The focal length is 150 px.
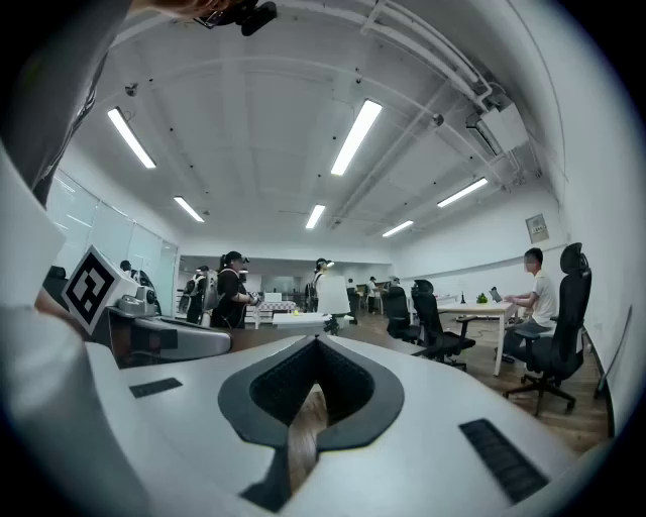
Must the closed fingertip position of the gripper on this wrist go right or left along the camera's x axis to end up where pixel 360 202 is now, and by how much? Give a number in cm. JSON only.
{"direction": "right", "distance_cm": 96.2}

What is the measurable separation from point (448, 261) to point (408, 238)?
168.0cm

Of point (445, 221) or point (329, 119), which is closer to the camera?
point (329, 119)

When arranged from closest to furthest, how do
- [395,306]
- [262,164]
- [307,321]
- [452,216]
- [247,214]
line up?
[307,321], [395,306], [262,164], [452,216], [247,214]

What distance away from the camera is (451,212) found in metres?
3.46

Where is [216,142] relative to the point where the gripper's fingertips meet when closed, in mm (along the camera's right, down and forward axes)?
(-1862, -2080, 1882)

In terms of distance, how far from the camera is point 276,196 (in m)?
3.74

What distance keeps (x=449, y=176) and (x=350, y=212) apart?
2.63m

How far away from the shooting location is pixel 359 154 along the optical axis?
2.46 meters

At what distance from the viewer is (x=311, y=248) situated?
16.029ft

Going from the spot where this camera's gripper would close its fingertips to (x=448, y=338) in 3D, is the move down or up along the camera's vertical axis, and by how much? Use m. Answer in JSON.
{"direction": "down", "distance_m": 0.767}

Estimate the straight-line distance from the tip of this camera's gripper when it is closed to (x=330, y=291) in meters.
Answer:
0.57

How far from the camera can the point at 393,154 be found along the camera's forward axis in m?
2.37

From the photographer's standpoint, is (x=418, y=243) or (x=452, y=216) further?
(x=418, y=243)

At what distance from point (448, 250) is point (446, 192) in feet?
5.58

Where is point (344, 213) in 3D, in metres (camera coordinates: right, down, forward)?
(0.653, -1.304, 4.382)

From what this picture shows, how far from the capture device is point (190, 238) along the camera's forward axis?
375.3 cm

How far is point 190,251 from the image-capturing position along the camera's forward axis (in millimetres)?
3703

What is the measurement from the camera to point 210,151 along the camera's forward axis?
2138mm

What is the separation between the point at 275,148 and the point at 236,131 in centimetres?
72.7

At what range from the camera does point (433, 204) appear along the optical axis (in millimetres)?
3339

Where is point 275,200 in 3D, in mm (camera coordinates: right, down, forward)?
(-1292, -1559, 3912)

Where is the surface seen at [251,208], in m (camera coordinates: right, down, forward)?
(-2.099, -1.462, 4.187)

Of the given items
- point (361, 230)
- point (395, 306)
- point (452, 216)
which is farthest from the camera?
point (361, 230)

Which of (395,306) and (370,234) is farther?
(370,234)

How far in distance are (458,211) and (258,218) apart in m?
5.88

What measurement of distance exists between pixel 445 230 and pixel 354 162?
10.809ft
